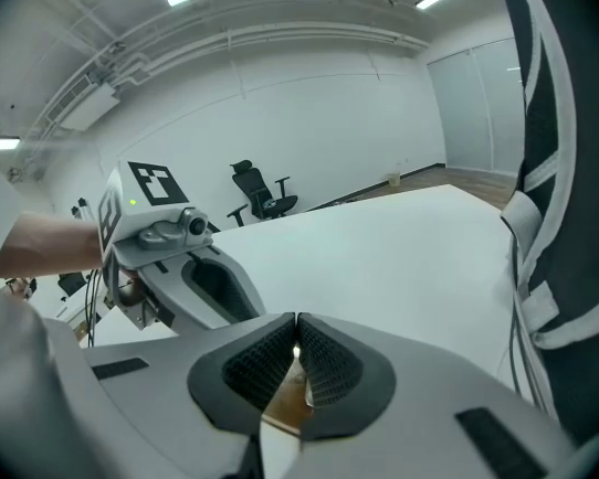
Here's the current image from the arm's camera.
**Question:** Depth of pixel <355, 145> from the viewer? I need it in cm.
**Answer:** 251.8 cm

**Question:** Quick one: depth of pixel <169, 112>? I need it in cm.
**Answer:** 160.0 cm

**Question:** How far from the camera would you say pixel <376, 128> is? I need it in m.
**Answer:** 2.493 m

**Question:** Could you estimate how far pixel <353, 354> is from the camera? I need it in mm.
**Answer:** 67 mm

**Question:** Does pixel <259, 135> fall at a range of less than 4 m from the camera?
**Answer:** yes

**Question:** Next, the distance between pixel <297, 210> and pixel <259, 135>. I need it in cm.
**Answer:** 129.7 cm

